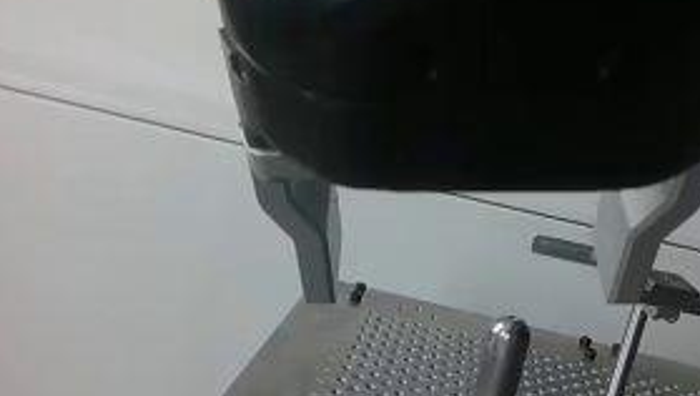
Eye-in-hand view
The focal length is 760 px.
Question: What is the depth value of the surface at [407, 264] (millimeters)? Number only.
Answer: 1162

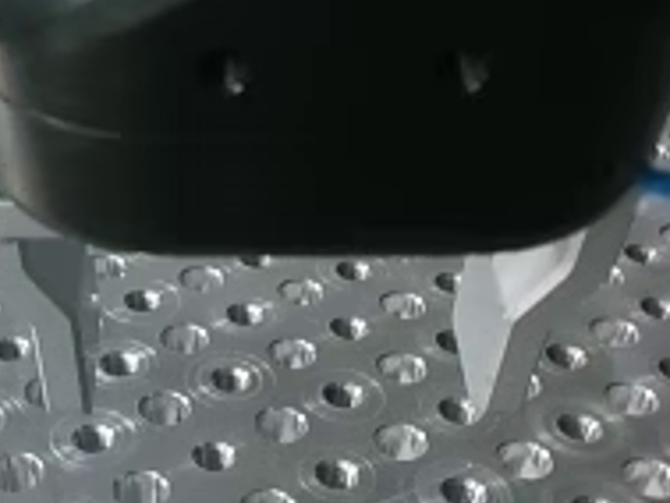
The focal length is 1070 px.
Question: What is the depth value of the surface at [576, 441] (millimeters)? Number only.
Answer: 186

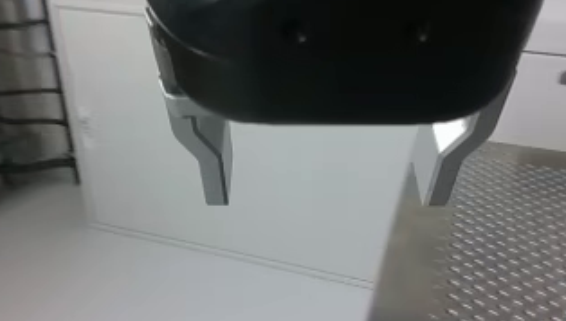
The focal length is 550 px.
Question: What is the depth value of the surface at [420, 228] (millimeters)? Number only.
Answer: 559

